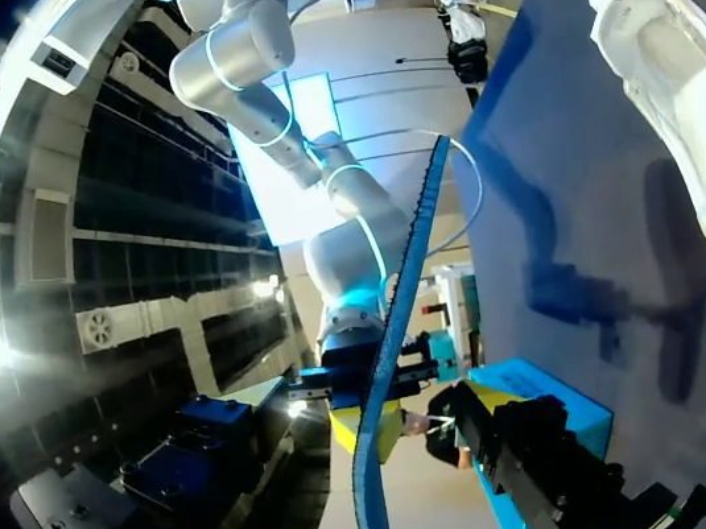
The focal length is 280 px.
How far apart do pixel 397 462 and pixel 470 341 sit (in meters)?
1.326

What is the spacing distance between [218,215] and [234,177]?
112.5 centimetres

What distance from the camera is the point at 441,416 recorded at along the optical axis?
1.631 m

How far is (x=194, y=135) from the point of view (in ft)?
14.689

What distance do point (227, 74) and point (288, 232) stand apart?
1.617m

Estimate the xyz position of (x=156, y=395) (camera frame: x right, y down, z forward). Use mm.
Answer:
(-2870, 1805, 2940)

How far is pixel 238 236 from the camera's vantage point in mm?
5440

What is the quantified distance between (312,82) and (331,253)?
4.499ft

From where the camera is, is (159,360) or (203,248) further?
(203,248)

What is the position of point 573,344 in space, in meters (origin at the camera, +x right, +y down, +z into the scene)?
(0.366, 0.132, 0.344)

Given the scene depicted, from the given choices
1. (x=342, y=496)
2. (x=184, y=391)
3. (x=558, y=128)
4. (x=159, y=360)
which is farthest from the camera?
(x=184, y=391)

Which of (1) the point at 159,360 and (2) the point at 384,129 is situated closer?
(2) the point at 384,129

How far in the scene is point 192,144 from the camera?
175.21 inches

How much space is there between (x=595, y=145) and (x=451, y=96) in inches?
84.57

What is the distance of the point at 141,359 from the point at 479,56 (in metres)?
5.058

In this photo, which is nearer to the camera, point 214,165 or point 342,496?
point 342,496

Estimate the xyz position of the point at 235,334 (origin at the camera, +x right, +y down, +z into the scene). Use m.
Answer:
(-2.263, 1.306, 4.893)

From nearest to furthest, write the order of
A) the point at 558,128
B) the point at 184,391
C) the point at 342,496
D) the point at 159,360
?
1. the point at 558,128
2. the point at 342,496
3. the point at 159,360
4. the point at 184,391

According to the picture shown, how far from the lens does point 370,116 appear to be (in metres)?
2.021

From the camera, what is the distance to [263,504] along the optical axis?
11.935 feet

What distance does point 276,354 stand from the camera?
232.28 inches

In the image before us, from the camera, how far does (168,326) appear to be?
3.511 metres

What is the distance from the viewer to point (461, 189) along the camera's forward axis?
33.99 inches
